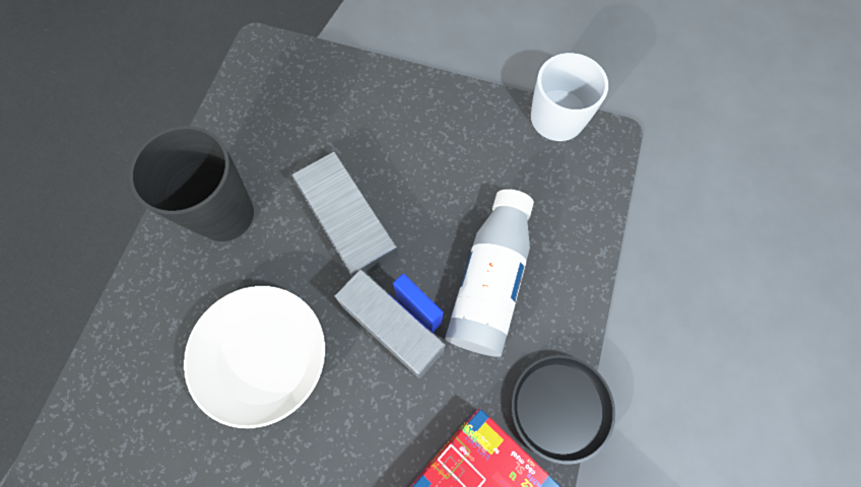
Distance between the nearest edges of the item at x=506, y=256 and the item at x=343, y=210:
6 cm
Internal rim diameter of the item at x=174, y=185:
6 cm
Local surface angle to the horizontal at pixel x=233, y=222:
82 deg
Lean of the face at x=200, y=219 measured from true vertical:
6 deg
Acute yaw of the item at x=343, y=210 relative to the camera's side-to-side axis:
58 deg
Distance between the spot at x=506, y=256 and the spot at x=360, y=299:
11 cm
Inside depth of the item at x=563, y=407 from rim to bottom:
1 cm
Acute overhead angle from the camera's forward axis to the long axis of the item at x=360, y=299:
49 deg
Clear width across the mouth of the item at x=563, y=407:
7 cm
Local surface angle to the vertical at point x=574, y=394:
90 deg
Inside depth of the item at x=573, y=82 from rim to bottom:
4 cm
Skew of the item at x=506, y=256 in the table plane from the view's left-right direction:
73 deg
